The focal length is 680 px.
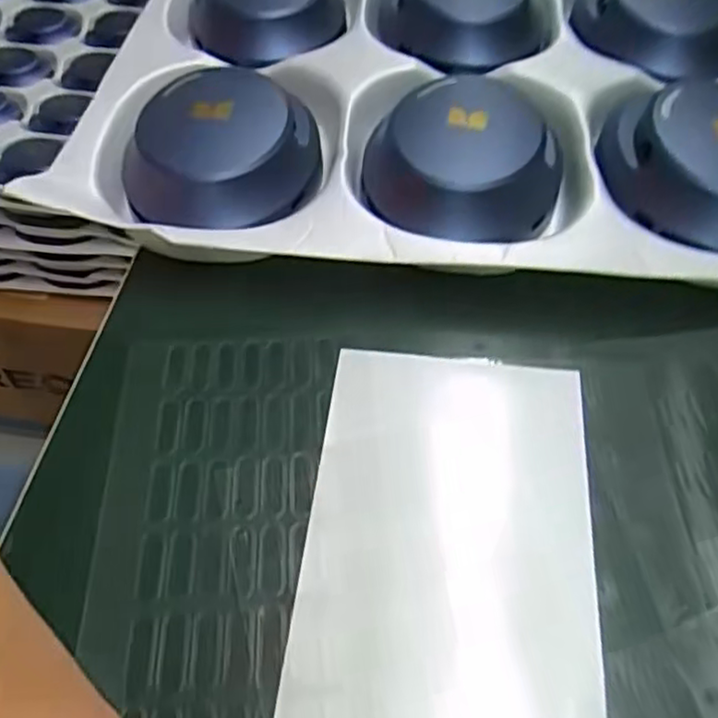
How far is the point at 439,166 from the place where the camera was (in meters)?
0.25

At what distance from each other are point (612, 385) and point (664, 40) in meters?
0.19

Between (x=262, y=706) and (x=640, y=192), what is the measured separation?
0.21 m

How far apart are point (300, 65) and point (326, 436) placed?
182 mm

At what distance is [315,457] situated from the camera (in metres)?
0.21

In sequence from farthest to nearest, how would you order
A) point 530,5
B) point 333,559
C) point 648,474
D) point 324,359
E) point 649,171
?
1. point 530,5
2. point 649,171
3. point 324,359
4. point 648,474
5. point 333,559

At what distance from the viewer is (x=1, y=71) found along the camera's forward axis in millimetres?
888

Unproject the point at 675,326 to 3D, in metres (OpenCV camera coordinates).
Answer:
(0.109, -0.011, 0.236)

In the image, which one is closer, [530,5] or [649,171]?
[649,171]

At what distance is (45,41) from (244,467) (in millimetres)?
975

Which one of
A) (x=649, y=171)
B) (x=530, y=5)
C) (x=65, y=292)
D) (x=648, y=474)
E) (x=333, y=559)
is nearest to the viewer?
(x=333, y=559)

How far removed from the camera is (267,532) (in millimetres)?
194

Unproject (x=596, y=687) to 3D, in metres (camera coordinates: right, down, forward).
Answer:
(0.058, 0.081, 0.168)

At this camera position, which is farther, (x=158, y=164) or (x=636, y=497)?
(x=158, y=164)

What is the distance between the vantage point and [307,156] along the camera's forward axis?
0.27 metres

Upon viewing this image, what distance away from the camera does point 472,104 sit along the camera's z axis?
26.1 cm

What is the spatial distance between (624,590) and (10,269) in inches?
32.47

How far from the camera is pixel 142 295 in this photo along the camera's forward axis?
24.9cm

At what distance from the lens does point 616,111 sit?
28.5cm

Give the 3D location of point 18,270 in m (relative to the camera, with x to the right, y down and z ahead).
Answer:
(-0.409, -0.106, 0.824)

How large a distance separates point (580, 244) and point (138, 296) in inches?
6.22

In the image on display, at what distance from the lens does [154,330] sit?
0.24m

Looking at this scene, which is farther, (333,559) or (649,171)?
(649,171)
